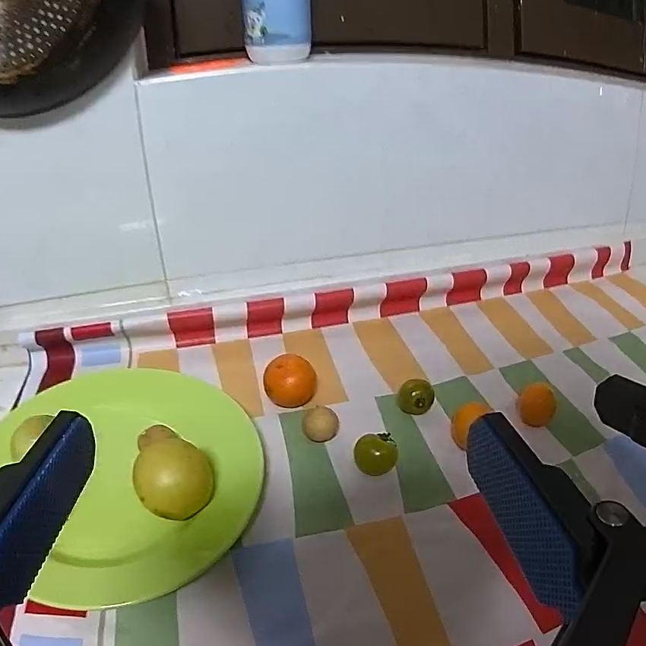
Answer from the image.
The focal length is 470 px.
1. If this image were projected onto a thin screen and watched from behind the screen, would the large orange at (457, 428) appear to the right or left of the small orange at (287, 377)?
left
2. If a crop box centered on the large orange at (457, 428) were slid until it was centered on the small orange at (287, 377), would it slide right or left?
left
